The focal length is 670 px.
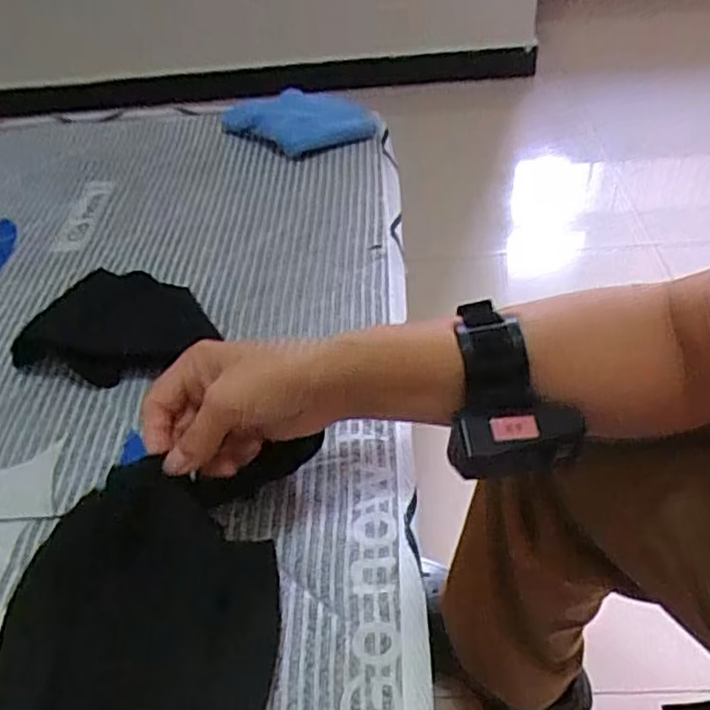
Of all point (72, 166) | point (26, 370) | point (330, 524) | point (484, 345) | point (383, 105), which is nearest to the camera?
point (484, 345)

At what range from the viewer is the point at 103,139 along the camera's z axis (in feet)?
2.694

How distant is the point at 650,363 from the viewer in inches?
14.73

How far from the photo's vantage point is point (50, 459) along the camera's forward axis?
46.6 centimetres

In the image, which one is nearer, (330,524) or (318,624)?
(318,624)

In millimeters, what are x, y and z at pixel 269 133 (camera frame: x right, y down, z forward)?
(-96, -249, 755)

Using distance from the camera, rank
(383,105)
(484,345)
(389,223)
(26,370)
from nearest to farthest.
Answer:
(484,345), (26,370), (389,223), (383,105)

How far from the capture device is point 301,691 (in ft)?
1.140

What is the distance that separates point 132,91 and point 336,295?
1.918 m

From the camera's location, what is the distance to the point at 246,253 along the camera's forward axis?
0.614 meters

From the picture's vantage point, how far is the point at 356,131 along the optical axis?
0.751 meters

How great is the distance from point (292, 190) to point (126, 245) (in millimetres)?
176

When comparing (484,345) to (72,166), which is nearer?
(484,345)

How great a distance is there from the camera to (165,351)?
0.500 m

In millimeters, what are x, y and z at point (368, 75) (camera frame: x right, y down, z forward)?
(45, -912, 2189)

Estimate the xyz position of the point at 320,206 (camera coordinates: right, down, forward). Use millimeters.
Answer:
(-36, -153, 691)

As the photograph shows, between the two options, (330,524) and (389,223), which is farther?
(389,223)

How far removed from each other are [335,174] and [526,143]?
2.011 meters

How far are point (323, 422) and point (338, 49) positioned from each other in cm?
184.3

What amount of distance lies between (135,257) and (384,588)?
0.409 m

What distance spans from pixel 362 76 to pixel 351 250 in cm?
180.2

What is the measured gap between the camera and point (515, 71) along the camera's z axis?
207.9cm

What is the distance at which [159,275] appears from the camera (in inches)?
24.29
